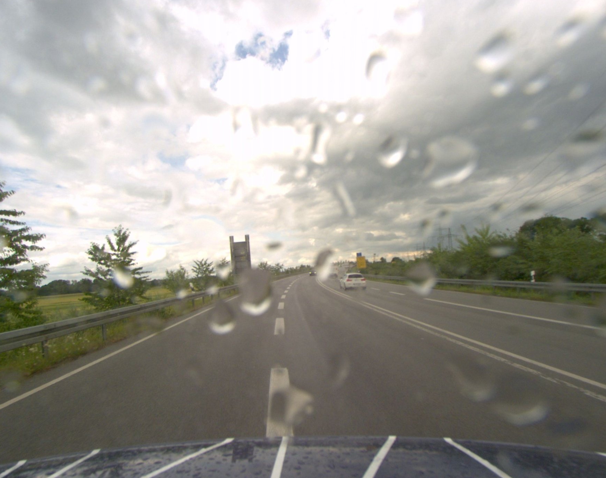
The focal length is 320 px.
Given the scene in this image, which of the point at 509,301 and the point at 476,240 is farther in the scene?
the point at 476,240

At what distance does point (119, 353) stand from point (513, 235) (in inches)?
1124

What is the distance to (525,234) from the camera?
2443 cm

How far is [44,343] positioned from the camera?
545 centimetres

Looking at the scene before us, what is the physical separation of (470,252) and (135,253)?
2732cm

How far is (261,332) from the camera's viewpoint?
8683 millimetres

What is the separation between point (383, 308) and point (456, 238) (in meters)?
19.4

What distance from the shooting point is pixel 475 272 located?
25909 mm

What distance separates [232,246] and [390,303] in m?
32.4

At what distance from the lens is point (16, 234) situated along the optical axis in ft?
33.9

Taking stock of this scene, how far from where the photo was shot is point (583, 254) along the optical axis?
65.5 ft

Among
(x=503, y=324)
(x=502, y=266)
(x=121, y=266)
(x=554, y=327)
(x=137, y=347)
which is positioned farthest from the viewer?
(x=502, y=266)

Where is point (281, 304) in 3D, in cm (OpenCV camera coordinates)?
(-119, 353, 1652)

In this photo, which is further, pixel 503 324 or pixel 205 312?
pixel 205 312

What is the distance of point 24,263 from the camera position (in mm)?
11776

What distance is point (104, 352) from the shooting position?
264 inches

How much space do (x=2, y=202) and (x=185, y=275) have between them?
2116 cm

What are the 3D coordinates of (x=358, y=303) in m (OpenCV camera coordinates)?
(2.78, 3.34, 15.96)

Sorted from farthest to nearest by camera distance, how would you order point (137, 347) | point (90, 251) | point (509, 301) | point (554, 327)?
point (90, 251), point (509, 301), point (554, 327), point (137, 347)

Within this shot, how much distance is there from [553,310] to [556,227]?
1611 centimetres

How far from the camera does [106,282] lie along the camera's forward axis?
19.3 meters

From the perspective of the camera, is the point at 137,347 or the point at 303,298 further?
the point at 303,298

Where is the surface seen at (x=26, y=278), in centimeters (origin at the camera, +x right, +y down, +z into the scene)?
(-904, 128, 973)
